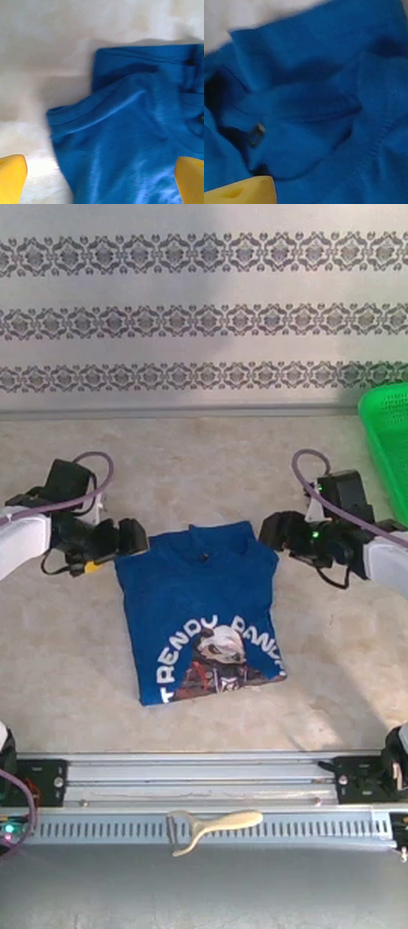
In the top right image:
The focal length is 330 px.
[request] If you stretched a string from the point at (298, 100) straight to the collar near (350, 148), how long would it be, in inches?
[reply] 1.7
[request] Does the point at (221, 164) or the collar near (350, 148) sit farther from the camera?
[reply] point at (221, 164)
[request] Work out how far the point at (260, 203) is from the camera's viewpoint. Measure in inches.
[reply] 3.4
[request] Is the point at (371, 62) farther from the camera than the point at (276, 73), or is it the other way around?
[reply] point at (276, 73)
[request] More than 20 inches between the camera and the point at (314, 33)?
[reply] no
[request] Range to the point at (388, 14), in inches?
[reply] 6.8
